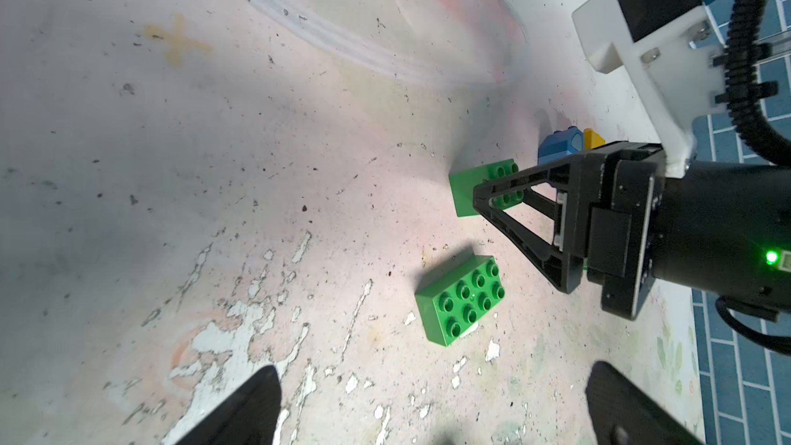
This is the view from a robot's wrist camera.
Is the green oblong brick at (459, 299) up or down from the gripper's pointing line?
The gripper should go down.

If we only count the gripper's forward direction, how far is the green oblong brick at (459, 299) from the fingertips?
Approximately 9.2 centimetres.

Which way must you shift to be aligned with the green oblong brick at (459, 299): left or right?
My answer: right.

